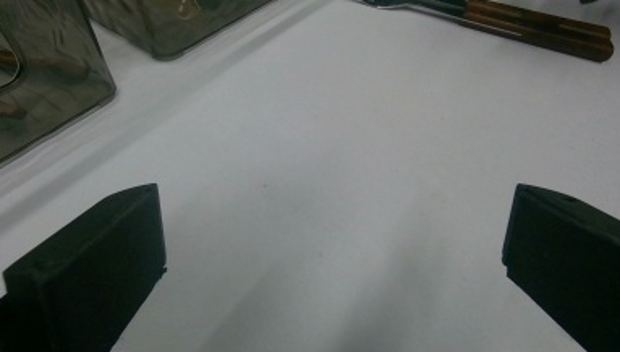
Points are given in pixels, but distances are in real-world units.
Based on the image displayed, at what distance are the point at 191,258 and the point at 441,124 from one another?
143 millimetres

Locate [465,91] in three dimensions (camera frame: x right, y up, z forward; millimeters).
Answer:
(92, 50, 210)

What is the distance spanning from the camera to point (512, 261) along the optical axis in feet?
0.28

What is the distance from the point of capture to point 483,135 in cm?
18.9

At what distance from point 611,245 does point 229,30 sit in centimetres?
22.3

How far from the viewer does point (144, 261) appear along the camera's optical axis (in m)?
0.08

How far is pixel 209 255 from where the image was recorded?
0.14 metres

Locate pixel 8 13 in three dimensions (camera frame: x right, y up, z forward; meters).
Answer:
(-0.110, 0.059, 0.125)

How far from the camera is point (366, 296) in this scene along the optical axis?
0.13 meters

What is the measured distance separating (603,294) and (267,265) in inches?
3.92

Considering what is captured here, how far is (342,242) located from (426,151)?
6.9cm

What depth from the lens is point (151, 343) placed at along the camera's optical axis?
0.12 metres

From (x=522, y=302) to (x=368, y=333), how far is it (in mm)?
62

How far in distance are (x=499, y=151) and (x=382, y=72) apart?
0.263 feet

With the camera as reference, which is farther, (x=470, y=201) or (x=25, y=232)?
(x=470, y=201)

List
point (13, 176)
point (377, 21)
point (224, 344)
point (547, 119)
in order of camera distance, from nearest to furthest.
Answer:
1. point (224, 344)
2. point (13, 176)
3. point (547, 119)
4. point (377, 21)

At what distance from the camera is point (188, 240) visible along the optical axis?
0.454ft

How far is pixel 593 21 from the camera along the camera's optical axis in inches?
10.78

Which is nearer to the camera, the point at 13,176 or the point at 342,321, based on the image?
the point at 342,321

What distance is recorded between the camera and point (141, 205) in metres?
0.07

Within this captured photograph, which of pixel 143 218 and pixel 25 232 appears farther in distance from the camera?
pixel 25 232

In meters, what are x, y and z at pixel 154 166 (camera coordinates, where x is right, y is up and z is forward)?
(-0.071, 0.004, 0.158)

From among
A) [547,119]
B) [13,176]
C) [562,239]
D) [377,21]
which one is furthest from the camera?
[377,21]
